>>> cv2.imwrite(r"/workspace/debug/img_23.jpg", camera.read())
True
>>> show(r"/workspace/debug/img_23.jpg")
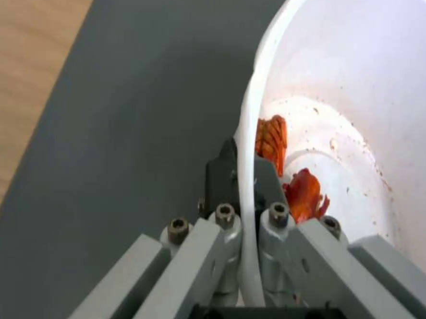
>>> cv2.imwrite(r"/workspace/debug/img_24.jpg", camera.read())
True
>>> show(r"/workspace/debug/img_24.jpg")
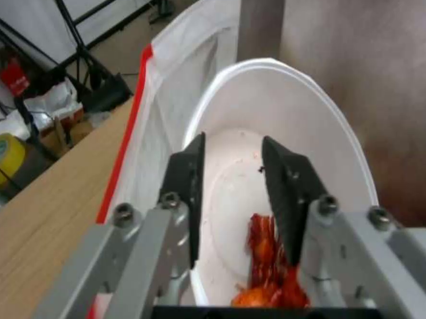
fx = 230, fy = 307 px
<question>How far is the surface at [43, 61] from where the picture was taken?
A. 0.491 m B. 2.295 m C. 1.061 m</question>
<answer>B</answer>
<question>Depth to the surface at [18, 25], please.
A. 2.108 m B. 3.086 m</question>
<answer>A</answer>
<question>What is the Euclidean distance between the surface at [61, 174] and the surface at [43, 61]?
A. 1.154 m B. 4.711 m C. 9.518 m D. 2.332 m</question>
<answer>D</answer>
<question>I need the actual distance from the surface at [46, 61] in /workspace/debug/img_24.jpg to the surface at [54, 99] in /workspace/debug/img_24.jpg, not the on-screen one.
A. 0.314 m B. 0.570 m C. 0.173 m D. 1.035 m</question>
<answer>D</answer>
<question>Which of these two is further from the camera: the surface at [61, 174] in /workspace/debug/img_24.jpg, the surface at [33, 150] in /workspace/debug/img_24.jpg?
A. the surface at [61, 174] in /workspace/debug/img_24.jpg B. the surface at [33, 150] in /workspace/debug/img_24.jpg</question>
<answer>B</answer>
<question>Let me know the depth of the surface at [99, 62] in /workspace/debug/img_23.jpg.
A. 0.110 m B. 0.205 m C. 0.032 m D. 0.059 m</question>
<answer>B</answer>
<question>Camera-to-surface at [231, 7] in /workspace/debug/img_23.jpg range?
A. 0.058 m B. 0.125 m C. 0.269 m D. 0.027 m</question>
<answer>C</answer>
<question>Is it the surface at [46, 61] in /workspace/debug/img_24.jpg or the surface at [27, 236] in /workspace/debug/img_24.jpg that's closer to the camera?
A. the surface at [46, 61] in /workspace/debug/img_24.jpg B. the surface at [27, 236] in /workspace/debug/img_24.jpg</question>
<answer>B</answer>
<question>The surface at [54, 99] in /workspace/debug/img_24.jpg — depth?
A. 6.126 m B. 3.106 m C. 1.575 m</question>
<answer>C</answer>
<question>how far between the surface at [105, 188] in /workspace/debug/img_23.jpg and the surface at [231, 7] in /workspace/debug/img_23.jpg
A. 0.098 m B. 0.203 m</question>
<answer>B</answer>
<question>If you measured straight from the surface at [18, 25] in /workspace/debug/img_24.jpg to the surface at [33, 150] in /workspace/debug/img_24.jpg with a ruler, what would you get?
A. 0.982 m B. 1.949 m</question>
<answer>B</answer>
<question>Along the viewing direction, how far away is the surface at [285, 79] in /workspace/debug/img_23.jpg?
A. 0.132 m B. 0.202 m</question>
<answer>B</answer>
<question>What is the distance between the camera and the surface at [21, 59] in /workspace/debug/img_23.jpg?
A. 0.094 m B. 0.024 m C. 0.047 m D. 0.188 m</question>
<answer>D</answer>
